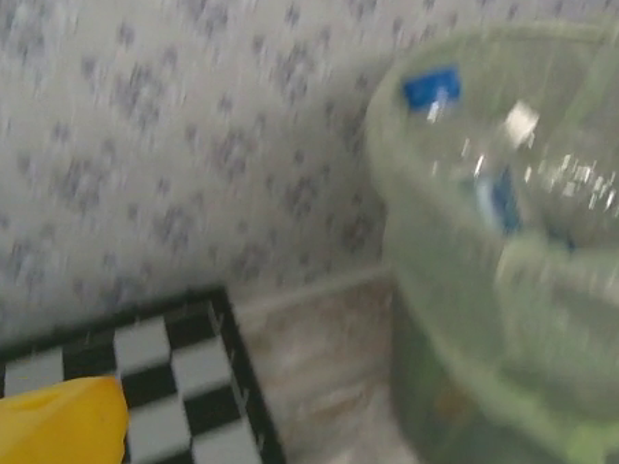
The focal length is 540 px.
To line the gripper up with the white cap, it needs to move 9.6 cm to the right.
In the pointing direction, the distance still to close between the jaws and the white cap is 31.4 cm.
